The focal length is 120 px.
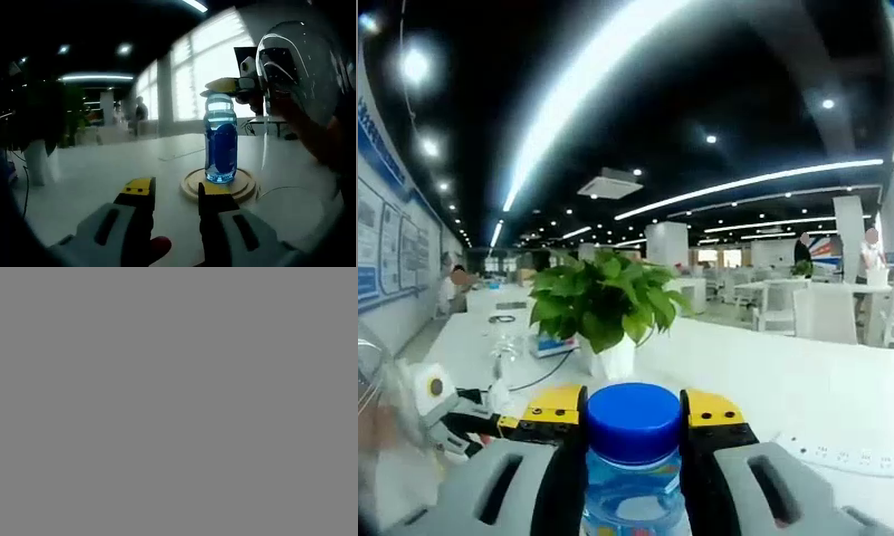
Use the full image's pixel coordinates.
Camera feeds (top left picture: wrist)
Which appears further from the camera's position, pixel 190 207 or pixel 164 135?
pixel 164 135

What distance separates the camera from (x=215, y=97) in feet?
0.687

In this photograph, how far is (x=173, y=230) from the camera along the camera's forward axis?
0.118 meters

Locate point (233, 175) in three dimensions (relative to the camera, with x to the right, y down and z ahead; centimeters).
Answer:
(11.5, 10.1, 22.7)

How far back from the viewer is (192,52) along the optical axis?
190.3 cm

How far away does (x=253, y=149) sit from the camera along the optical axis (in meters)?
0.482

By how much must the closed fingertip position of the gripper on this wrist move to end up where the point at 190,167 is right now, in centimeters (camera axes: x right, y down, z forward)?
(3.5, 7.3, 24.4)

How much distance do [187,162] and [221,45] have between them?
1879mm

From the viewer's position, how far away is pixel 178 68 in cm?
226.7

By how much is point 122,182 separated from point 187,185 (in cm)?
16.9

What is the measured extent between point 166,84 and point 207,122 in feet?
8.652

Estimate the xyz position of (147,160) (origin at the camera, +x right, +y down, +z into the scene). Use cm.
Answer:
(-14.2, 12.8, 47.4)

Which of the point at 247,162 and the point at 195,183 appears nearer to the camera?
the point at 195,183

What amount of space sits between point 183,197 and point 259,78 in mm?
285

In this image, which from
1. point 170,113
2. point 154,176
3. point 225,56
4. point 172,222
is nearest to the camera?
point 172,222

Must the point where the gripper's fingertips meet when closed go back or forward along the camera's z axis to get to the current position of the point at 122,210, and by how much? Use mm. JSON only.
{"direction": "back", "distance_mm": 71}

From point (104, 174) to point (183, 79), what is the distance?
221.7 centimetres

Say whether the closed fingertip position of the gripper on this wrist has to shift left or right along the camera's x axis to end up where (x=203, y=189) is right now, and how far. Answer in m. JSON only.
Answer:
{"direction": "right", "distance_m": 0.024}

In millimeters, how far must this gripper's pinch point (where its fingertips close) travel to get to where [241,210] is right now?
79

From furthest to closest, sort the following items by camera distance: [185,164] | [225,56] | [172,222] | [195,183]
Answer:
[225,56] → [185,164] → [195,183] → [172,222]

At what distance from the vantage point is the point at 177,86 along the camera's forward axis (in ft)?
7.664

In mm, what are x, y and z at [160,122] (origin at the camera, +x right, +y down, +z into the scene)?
(-516, -187, 2913)

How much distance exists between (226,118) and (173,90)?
241.0 centimetres

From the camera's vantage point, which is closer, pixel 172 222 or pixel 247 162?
pixel 172 222

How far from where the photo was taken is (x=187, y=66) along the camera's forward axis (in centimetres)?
205.5

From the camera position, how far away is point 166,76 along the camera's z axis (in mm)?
2599

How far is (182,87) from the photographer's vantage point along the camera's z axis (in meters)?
2.219
